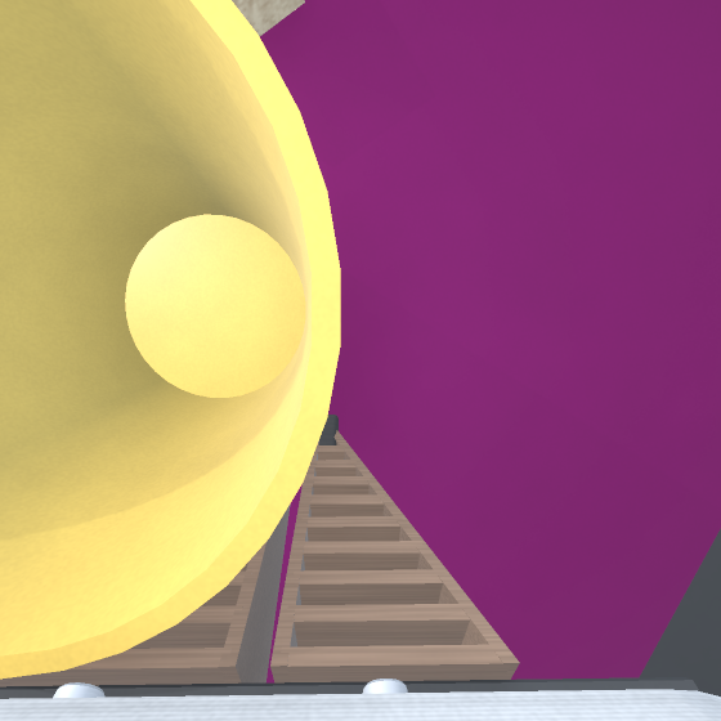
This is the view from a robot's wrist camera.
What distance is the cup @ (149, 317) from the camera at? 0.118 m
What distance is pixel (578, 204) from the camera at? 0.115 m
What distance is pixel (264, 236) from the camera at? 0.114 m
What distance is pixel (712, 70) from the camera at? 0.109 m
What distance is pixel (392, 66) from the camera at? 0.111 m
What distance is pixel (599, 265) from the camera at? 0.117 m
